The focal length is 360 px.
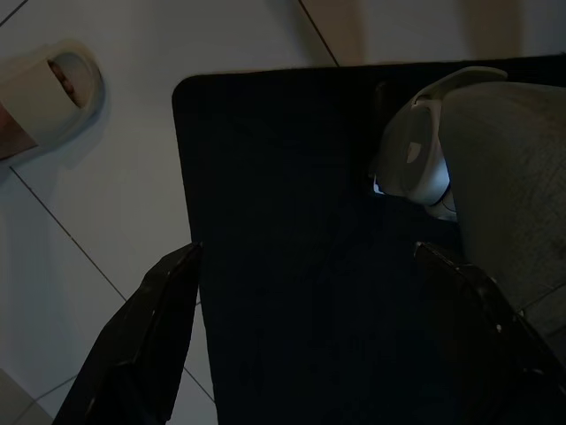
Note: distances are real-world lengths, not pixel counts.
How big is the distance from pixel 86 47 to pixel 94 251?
315 millimetres

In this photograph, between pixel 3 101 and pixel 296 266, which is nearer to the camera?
pixel 3 101

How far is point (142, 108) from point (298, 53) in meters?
0.24

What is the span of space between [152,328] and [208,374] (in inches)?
26.59

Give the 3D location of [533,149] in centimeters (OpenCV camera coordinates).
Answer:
(9.4, -2.4, 13.1)

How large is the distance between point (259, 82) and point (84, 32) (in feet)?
0.82

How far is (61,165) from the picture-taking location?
1.761 feet

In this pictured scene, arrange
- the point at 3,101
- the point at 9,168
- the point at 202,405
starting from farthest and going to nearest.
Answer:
the point at 202,405, the point at 9,168, the point at 3,101

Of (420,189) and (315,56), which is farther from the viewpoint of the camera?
(315,56)

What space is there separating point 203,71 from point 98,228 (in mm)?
305

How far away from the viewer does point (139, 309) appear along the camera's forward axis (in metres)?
0.08

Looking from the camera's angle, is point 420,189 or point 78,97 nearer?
point 420,189

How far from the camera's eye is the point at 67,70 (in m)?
0.48

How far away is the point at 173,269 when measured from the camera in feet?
0.29

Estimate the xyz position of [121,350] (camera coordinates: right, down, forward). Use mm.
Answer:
(-31, 26, 67)

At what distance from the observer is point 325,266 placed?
0.61 m

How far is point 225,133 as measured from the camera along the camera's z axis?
1.782 ft

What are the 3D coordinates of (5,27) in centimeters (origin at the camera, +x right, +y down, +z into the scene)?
(-37.8, -25.3, 47.3)

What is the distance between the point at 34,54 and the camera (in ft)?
1.59

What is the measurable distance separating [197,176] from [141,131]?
10.7 centimetres

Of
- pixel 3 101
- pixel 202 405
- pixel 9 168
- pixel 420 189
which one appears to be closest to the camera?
pixel 420 189

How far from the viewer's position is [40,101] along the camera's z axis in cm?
46.2

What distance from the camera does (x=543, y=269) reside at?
10.9 centimetres
